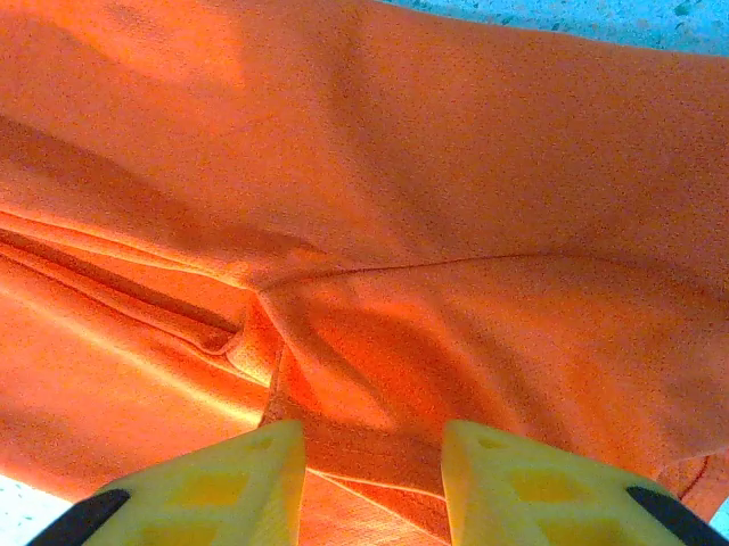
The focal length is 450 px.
I'd like to know which is nearer the camera: the surface at column 431, row 313 or the surface at column 507, row 456. Answer in JSON. -> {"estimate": "surface at column 507, row 456"}
Depth of the surface at column 545, row 215 from the viewer (cm)? Answer in JSON. -> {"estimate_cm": 15.2}
Tell me how far it is between the surface at column 304, row 232 and the surface at column 134, row 173. I need it in cm. Answer in JSON. -> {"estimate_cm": 7.3}
Can you measure the surface at column 431, row 313 to the surface at column 545, row 215 (cm)? Answer in JSON. -> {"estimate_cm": 5.2}
I need the depth offset of the surface at column 134, row 173 relative to the surface at column 627, row 89, please. I need it in cm. Answer in JSON. -> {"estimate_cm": 3.3}
Let me know the depth of the surface at column 707, row 419. I need it in cm. Answer in JSON. -> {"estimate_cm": 15.4}
Estimate, in the real 3D scene, the distance from the surface at column 707, row 419 to the surface at column 507, row 456. I need it in cm. Answer in JSON. -> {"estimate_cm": 12.7}
